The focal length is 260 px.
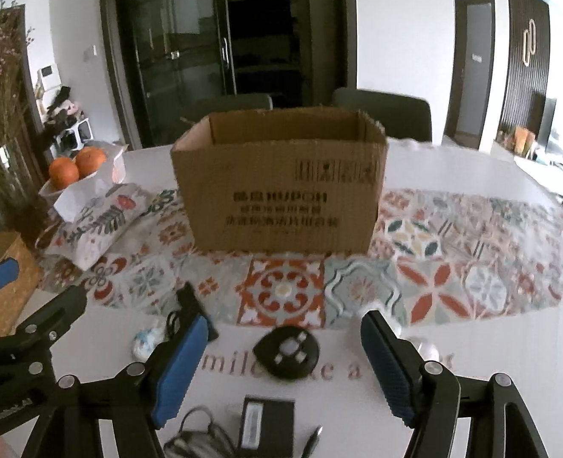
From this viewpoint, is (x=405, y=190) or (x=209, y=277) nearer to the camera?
(x=209, y=277)

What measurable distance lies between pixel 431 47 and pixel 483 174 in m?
1.103

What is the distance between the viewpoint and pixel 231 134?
0.383 meters

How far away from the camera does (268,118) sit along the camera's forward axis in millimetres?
363

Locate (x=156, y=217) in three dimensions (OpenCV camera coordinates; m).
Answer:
(-0.222, -0.023, 0.431)

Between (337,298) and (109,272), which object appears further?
(109,272)

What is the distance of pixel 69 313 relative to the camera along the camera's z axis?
0.101 metres

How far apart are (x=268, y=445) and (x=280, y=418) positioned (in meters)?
0.025

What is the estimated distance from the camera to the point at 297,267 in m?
0.321

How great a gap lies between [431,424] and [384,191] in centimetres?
44.9

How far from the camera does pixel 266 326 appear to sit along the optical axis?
258 millimetres

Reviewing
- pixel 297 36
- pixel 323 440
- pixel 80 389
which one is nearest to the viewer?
pixel 80 389

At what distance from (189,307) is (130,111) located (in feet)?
6.028

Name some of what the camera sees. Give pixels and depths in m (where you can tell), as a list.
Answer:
- cardboard box (283, 192): 0.279 m
- tabletop (552, 372)
- round black remote (288, 352): 0.208 m

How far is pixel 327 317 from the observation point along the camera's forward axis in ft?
0.859

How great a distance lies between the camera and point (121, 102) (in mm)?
1402

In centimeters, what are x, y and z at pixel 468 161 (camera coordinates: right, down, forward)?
(51.7, -19.7, 57.7)

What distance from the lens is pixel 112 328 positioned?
10.04 inches
